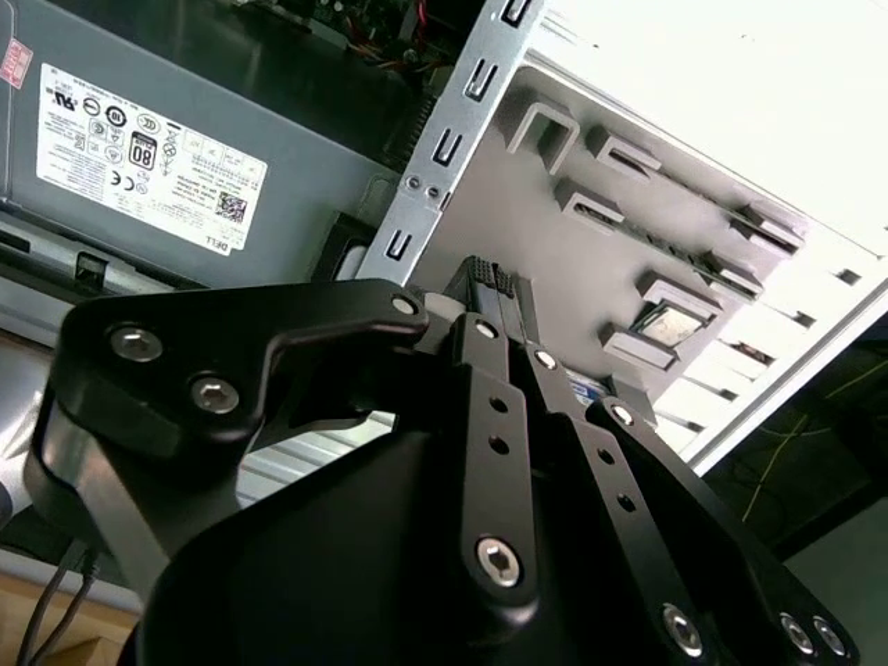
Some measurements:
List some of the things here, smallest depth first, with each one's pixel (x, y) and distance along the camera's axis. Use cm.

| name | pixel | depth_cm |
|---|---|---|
| gray power supply unit | [214, 143] | 19.0 |
| silver metal computer case | [158, 144] | 19.1 |
| black cable | [31, 634] | 48.6 |
| black cable | [781, 519] | 167.6 |

